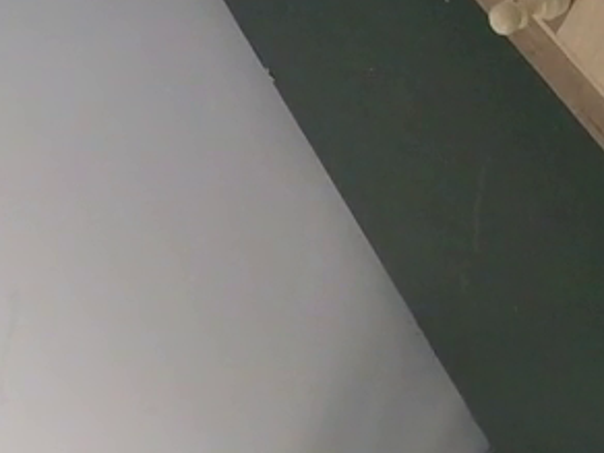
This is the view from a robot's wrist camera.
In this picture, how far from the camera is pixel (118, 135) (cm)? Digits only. 71.3
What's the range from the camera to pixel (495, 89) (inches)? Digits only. 16.0
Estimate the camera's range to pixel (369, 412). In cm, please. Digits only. 71.5
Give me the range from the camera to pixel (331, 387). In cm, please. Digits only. 71.1
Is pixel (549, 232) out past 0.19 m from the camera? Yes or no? Yes
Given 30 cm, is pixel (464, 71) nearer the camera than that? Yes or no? No
